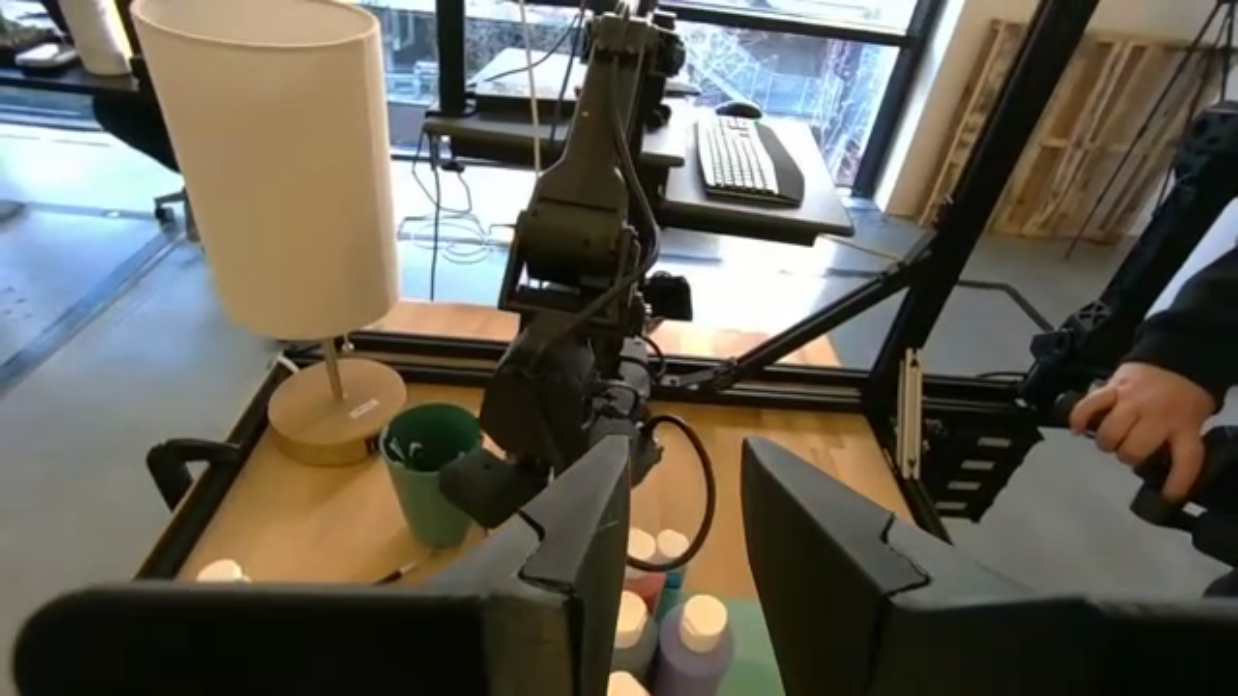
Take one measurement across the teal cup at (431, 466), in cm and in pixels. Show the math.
Actual size ≈ 13.3 cm
Opposite edges: (431, 405), (431, 548)
Size in the image = 548 - 405 = 143 px
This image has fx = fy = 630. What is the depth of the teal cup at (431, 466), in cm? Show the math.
Distance = focal length × actual size / size in the image = 630 × 13.3 / 143 = 58.6 cm
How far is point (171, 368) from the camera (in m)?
1.920
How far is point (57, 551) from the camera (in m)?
1.413
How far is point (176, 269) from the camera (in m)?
2.332
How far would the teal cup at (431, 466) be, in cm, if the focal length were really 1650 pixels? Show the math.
Distance = focal length × actual size / size in the image = 1650 × 13.3 / 143 = 153.5 cm
